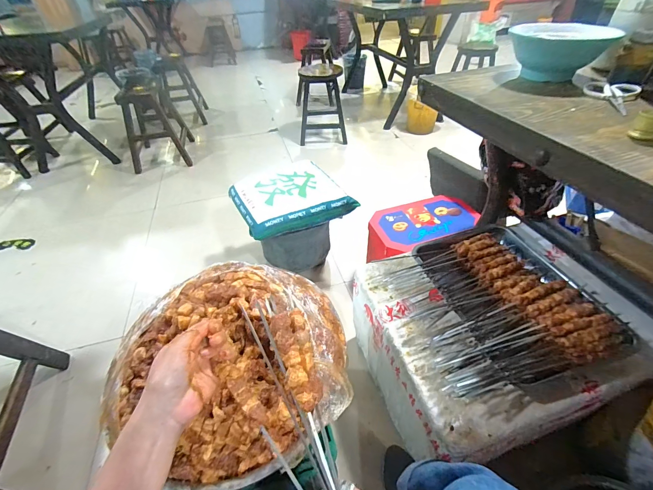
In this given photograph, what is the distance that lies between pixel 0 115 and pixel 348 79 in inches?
83.72

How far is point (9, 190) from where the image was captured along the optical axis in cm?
175.6

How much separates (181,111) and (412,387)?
2.258 meters

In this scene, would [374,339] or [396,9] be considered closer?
[374,339]

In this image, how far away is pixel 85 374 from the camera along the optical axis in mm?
944

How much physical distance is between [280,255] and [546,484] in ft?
2.811

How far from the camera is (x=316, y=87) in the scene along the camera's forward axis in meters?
2.362

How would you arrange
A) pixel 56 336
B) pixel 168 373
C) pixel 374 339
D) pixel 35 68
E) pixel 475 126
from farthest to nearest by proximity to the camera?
pixel 35 68
pixel 56 336
pixel 374 339
pixel 475 126
pixel 168 373

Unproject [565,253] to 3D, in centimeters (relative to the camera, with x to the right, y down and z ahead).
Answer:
(59.0, 2.1, 74.7)

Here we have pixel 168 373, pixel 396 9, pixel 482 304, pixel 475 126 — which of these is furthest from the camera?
pixel 396 9

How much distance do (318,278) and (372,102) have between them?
1.993 metres

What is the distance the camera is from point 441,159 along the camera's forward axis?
42.18 inches

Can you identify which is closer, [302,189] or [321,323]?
[321,323]

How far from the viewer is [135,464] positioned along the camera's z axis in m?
0.276

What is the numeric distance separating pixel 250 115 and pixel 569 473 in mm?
2305

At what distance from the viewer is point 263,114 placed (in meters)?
2.162

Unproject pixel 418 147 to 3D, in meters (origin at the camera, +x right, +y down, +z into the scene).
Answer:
(0.543, -0.576, 1.784)

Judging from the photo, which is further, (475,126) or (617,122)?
(475,126)

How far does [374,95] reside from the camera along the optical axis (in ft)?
8.303

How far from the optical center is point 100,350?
101.3 centimetres

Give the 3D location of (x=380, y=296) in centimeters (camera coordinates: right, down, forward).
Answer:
(12.3, 11.8, 69.6)

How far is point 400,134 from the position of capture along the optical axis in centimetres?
190.9

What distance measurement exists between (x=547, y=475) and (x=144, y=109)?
247.1 cm
